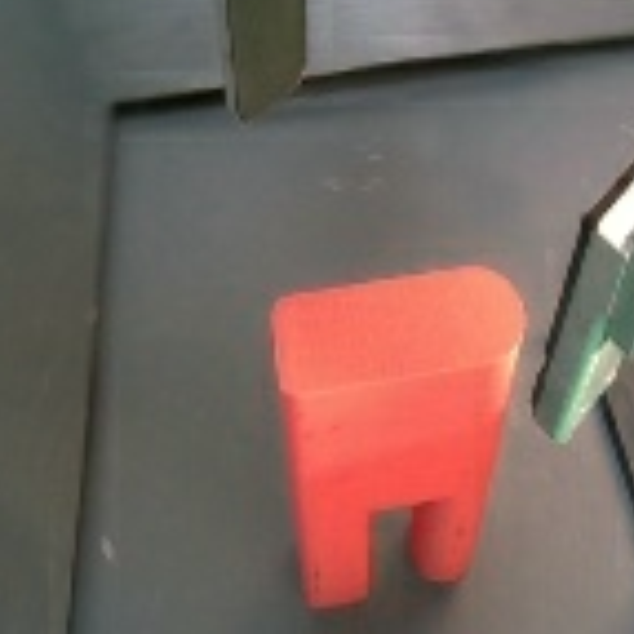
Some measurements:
What's the depth of the point at [374, 201] in this frame? Tell me briefly. -> 33.6 cm.
The point at [201, 410] closer than the point at [600, 259]? True or false? -> false
is the point at [246, 317] closer than 72 cm to the camera
True or false? -> true
ok so the point at [405, 472] and the point at [152, 538], which one is further away from the camera in this shot
Tell me briefly. -> I think the point at [152, 538].
Quick check: how far is the point at [201, 410] from the point at [405, 472]? Tell me briefly. -> 11.6 cm
the depth at the point at [485, 551]? Tell me briefly. -> Approximately 24.8 cm.
